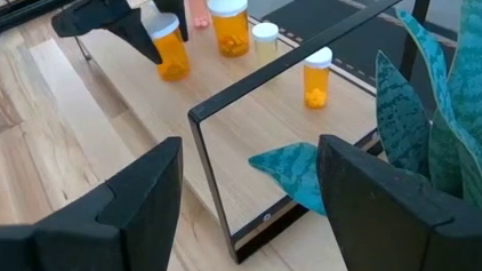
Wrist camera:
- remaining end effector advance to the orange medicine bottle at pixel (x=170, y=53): 304 millimetres.
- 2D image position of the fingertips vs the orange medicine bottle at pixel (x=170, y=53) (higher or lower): Lower.
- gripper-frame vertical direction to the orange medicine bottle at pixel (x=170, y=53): Down.
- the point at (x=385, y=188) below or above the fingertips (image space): Below.
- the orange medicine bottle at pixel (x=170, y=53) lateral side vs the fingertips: Left.
